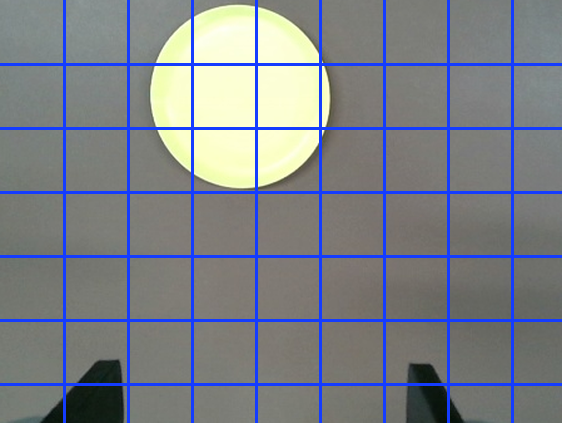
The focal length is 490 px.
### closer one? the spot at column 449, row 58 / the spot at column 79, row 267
The spot at column 449, row 58

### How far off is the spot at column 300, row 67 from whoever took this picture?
Roughly 49.4 centimeters

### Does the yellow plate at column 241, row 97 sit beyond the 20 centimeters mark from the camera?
Yes

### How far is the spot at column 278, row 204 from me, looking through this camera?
Roughly 53.7 centimeters

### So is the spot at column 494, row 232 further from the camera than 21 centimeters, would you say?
Yes

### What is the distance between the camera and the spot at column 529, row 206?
Roughly 51.8 centimeters

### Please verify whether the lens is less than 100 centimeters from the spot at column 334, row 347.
Yes

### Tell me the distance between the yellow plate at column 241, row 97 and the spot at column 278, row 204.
Roughly 12.1 centimeters

